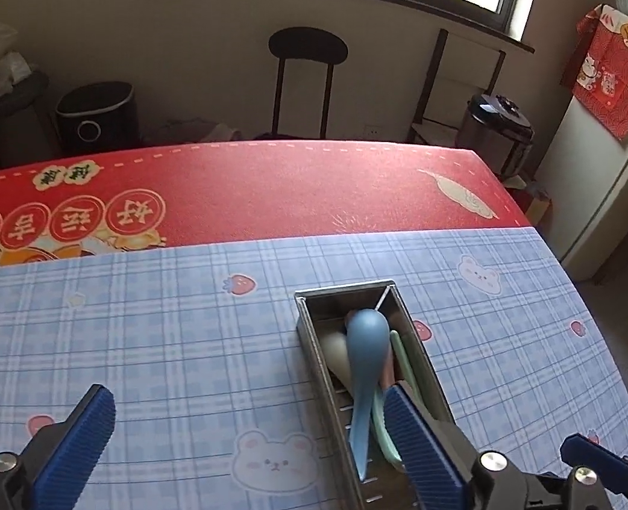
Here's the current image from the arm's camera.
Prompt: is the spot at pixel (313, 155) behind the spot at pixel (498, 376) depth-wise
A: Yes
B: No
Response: A

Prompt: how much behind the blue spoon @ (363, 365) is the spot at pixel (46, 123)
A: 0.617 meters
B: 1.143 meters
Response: A

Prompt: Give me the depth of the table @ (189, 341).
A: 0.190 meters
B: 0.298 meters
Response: B

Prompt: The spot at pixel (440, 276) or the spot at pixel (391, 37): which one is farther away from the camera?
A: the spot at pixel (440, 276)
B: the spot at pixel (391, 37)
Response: B

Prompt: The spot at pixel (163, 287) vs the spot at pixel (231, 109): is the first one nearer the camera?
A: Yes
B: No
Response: A

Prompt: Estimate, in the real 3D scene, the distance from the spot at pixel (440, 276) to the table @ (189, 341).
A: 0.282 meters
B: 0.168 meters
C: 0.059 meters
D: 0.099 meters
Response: A

